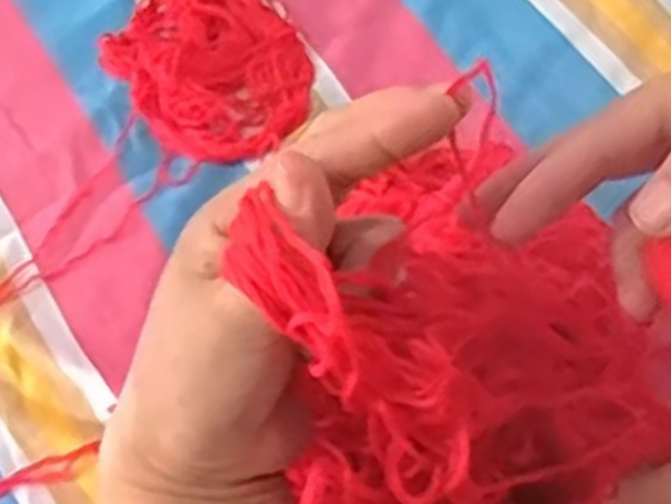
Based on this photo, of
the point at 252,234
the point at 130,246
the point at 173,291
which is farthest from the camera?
the point at 130,246

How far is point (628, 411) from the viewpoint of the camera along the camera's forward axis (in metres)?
0.402

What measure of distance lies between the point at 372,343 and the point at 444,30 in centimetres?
37.8

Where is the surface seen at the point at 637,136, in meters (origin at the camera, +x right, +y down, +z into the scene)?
(0.090, -0.034, 0.290)

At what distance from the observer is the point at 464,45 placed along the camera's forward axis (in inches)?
24.38

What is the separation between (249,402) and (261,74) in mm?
349

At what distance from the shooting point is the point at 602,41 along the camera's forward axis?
59.9 centimetres

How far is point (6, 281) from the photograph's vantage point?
570 mm

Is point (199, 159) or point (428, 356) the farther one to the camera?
point (199, 159)

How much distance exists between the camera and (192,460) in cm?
29.5

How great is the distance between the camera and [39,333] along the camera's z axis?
55.4cm

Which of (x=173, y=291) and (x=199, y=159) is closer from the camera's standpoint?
(x=173, y=291)

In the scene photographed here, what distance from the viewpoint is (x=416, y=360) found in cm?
28.9

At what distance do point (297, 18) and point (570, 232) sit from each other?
28.5 cm

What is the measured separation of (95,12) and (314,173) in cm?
42.8

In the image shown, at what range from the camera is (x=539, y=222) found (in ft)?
0.977

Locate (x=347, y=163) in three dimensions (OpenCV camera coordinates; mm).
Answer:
(4, -26, 290)

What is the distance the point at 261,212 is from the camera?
0.268 m

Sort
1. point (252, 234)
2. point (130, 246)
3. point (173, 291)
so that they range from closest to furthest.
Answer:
point (252, 234) → point (173, 291) → point (130, 246)

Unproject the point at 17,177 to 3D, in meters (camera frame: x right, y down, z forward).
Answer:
(-0.184, -0.044, 0.601)

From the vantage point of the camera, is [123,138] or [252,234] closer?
[252,234]

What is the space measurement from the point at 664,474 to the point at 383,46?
0.300 meters

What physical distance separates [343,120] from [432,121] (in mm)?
29
